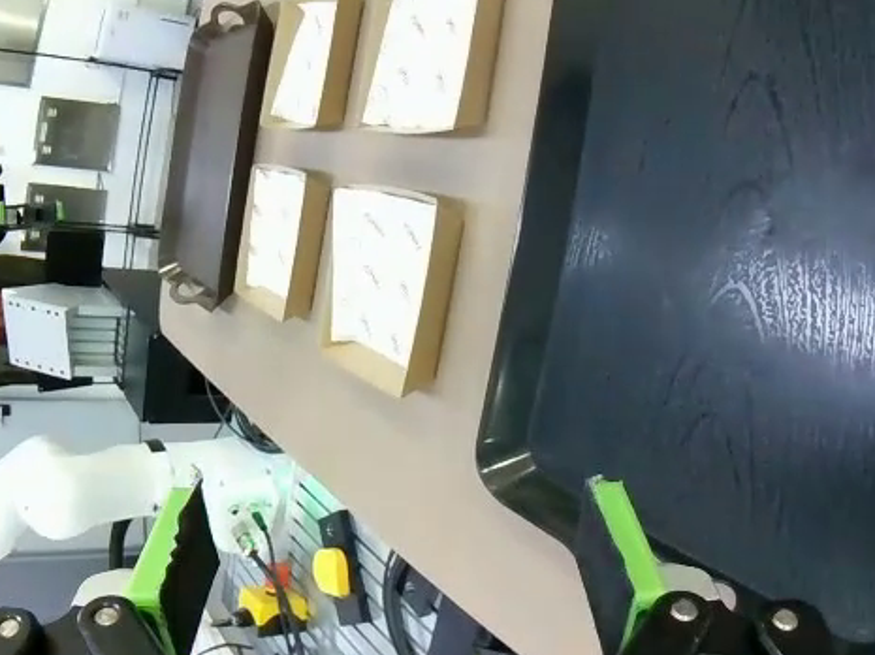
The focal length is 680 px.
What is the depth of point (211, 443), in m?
1.028
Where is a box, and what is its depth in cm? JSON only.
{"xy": [392, 239], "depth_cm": 50.1}
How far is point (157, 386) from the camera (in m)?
1.643
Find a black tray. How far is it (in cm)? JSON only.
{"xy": [740, 324], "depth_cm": 29.5}
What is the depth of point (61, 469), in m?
0.832
